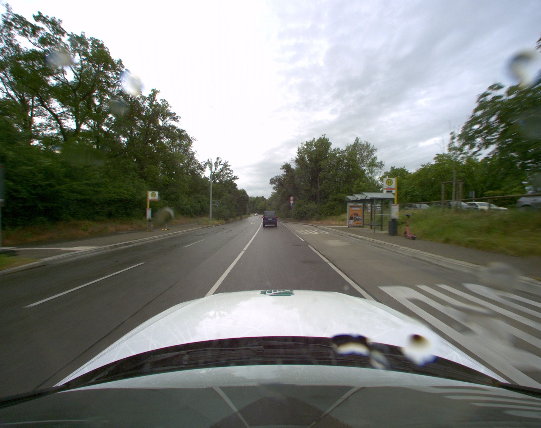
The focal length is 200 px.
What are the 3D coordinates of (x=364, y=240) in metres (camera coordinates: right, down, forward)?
(4.73, 1.41, 10.58)

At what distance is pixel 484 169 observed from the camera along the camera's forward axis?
8080mm

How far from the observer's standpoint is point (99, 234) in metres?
15.2

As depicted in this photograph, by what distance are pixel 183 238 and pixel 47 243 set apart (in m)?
6.13

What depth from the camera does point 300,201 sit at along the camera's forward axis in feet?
110

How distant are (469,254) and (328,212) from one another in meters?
23.7

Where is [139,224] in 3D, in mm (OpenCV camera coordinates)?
(-13250, 1106, 19893)

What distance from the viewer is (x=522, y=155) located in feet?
20.9

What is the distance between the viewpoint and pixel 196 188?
47400 mm

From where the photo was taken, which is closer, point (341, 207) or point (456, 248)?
point (456, 248)

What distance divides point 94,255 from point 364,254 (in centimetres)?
1051

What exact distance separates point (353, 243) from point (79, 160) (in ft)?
61.4

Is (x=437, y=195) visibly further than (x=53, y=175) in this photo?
Yes

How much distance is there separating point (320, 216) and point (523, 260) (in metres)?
24.9

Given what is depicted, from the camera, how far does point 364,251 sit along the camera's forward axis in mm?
7779

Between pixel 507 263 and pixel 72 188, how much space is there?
68.4ft

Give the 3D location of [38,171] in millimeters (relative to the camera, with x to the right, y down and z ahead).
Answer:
(-12848, -2205, 11042)

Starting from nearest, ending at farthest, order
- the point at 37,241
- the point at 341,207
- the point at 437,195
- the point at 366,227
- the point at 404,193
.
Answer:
the point at 37,241 → the point at 366,227 → the point at 341,207 → the point at 437,195 → the point at 404,193

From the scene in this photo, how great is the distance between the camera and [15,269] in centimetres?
564

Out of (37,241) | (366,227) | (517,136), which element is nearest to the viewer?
(517,136)

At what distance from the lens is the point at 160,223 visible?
24.0 meters

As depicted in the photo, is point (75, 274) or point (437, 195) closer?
point (75, 274)

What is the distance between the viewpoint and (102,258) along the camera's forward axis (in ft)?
23.6
